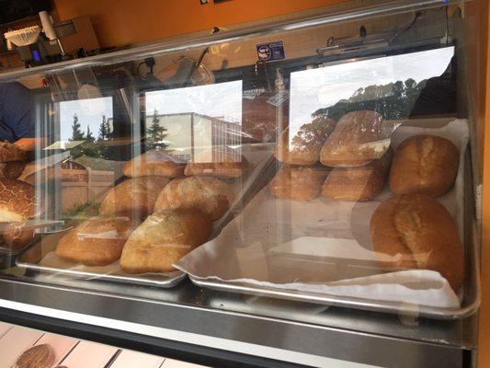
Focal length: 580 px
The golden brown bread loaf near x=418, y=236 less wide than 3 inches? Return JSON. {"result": false}
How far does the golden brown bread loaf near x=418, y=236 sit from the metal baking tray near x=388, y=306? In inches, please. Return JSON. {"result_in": 5.2}
